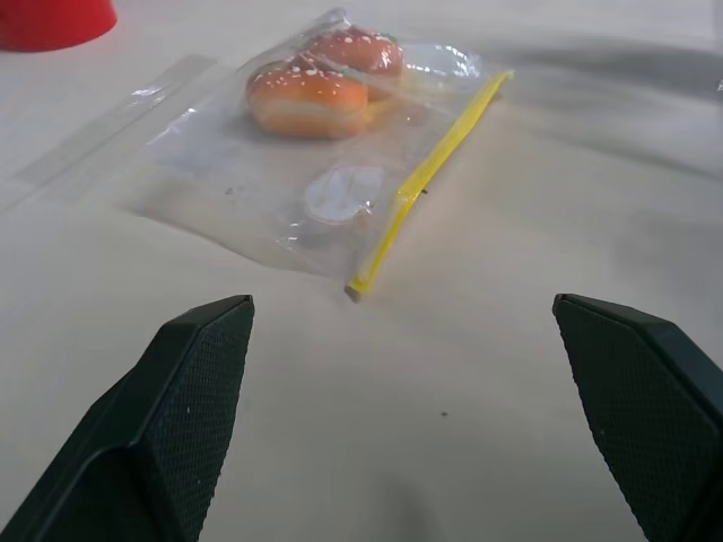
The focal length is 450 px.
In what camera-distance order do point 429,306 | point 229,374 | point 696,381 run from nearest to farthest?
1. point 696,381
2. point 229,374
3. point 429,306

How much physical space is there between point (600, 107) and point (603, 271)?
142 mm

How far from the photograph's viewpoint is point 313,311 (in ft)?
0.602

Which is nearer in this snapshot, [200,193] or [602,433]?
[602,433]

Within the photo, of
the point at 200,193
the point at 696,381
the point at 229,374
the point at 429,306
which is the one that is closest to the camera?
the point at 696,381

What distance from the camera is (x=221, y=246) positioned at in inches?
8.22

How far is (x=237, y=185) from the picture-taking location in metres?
0.235

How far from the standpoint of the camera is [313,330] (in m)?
0.177

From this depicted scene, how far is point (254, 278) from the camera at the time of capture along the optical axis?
196 mm

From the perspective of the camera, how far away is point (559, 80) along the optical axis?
0.297m

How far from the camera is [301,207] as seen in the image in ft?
0.732

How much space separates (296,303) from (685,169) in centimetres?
21.7

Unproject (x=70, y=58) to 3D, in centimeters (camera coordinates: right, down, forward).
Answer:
(-23.4, -17.4, 35.7)

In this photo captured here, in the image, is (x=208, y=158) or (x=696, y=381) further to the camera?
(x=208, y=158)

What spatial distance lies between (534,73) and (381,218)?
0.178m

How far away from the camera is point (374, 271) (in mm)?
196

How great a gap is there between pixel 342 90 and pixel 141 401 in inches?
9.59

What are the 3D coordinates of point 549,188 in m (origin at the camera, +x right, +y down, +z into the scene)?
(0.097, -0.044, 0.229)

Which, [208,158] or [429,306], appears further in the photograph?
[208,158]

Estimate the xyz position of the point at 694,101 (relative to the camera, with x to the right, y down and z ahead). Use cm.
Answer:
(21.1, -10.9, 27.8)

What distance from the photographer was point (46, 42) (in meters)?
0.380

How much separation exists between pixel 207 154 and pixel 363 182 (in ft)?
0.308

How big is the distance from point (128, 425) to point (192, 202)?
7.47 inches
